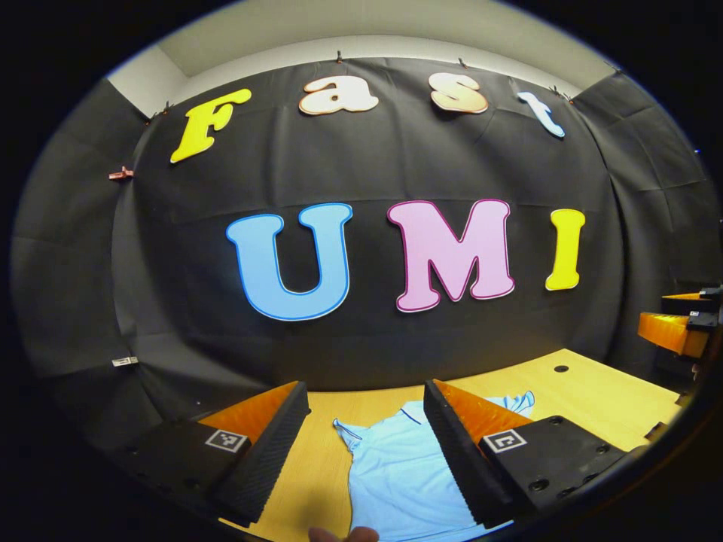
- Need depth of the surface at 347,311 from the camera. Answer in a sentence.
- The distance between the lens and the surface at 347,311 is 60.9cm.
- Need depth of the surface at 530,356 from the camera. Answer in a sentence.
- The distance between the lens and the surface at 530,356 is 62.1cm.
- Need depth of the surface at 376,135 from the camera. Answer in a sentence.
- The distance between the lens and the surface at 376,135 is 58.3cm.
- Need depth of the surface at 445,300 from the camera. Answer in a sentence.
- The distance between the lens and the surface at 445,300 is 60.9cm.
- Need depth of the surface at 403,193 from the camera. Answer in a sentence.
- The distance between the lens and the surface at 403,193 is 58.3cm.
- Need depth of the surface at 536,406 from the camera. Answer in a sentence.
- The distance between the lens and the surface at 536,406 is 37.8cm.
